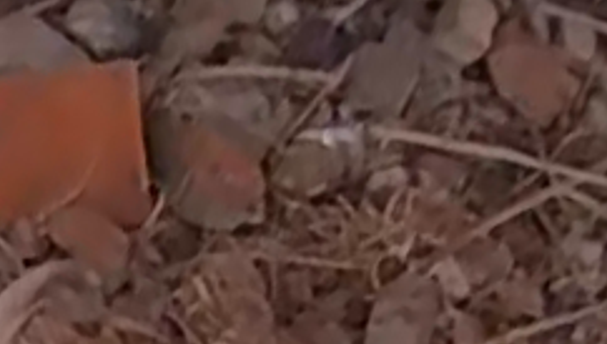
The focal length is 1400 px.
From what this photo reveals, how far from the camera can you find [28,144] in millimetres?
985

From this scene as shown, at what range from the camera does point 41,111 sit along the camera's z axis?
0.977 metres

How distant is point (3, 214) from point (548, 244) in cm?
42.2

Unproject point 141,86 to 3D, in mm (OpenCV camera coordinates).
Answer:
(-121, -64, 1043)

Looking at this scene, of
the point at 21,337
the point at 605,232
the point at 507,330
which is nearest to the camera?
the point at 21,337

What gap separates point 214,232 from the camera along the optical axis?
3.381ft

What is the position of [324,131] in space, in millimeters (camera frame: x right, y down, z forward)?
(17, -33, 1161)

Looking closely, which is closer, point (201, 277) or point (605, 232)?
point (201, 277)

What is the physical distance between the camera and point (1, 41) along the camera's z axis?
993mm

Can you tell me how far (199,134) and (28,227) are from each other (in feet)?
0.472

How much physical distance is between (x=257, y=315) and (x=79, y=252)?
5.57 inches

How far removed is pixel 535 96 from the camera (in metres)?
1.214

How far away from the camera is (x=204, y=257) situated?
1.009 metres

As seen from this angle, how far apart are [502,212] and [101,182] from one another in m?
0.329

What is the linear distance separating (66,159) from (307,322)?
0.210 meters

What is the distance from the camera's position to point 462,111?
47.47 inches

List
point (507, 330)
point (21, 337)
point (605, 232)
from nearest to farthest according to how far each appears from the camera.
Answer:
point (21, 337) < point (507, 330) < point (605, 232)

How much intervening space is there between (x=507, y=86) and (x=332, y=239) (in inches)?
10.10

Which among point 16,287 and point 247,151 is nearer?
point 16,287

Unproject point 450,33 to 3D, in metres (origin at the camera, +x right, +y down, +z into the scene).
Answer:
(0.125, -0.119, 1.220)

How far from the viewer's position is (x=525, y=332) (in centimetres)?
105.0

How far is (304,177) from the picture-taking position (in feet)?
3.775

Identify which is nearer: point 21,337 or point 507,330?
point 21,337
